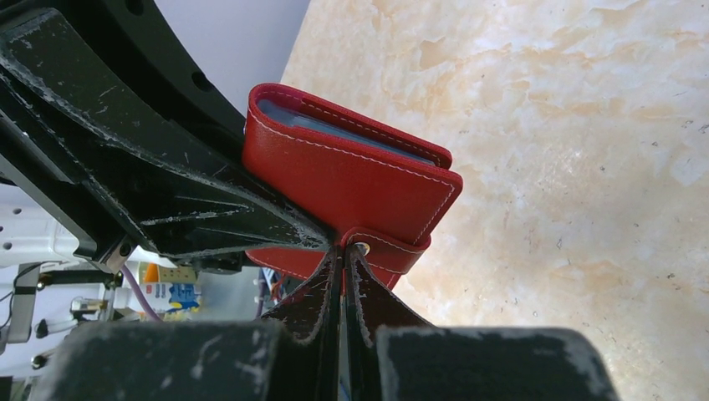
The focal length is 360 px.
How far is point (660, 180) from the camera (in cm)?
18.3
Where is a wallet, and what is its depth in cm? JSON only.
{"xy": [355, 170], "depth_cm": 12.1}
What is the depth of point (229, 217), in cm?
15.2
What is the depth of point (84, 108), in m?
0.11
